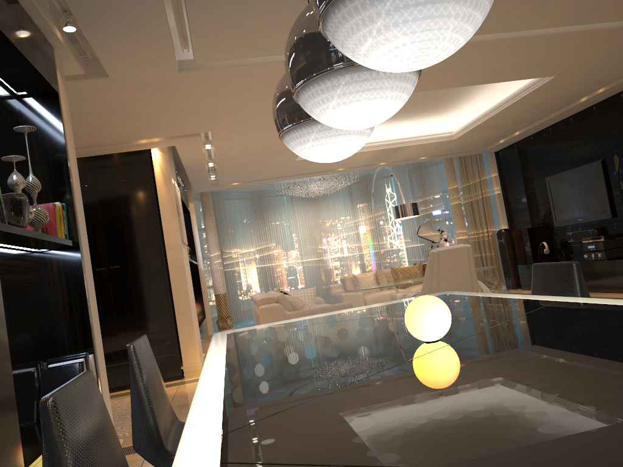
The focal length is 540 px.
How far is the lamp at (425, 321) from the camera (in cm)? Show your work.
Endpoints: (428, 295), (428, 342)
Physical size ≈ 13.0 cm
Size in the image = 342 - 295 = 47 px
Distance = focal length * physical size / size in the image = 540 * 13.0 / 47 = 149.4 cm
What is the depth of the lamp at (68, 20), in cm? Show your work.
Endpoints: (65, 11), (71, 33)
Physical size ≈ 13.7 cm
Size in the image = sqrt((71 - 65)^2 + (33 - 11)^2) = 23 px
Distance = focal length * physical size / size in the image = 540 * 13.7 / 23 = 321.7 cm
